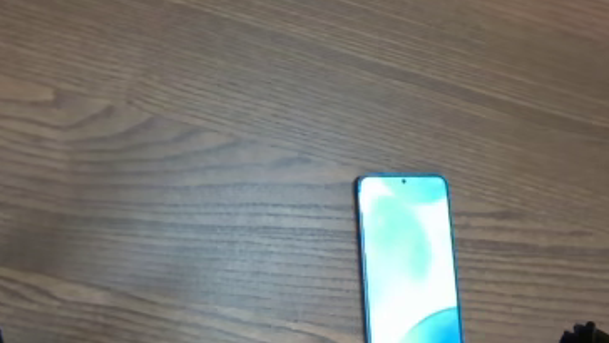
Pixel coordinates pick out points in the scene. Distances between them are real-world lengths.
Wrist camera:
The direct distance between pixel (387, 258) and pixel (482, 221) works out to 0.094 meters.
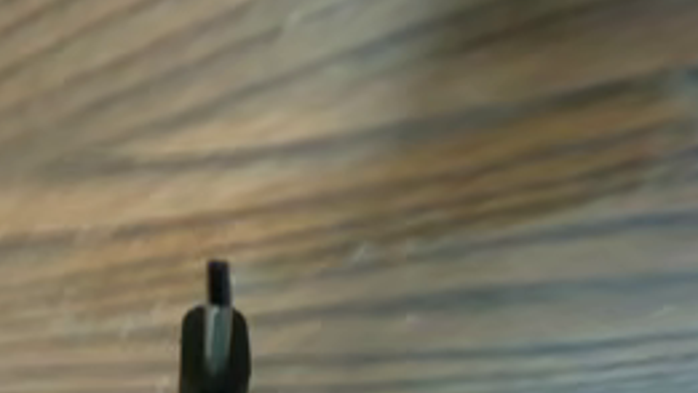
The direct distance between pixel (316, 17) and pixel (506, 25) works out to 0.032 meters.
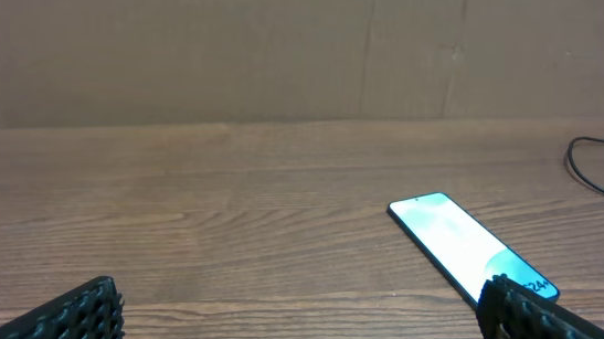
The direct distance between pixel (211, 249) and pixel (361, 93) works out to 0.390 meters.
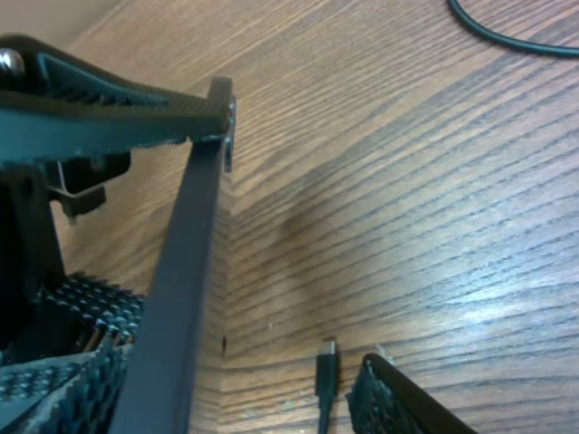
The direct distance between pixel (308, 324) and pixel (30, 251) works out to 0.144 meters.
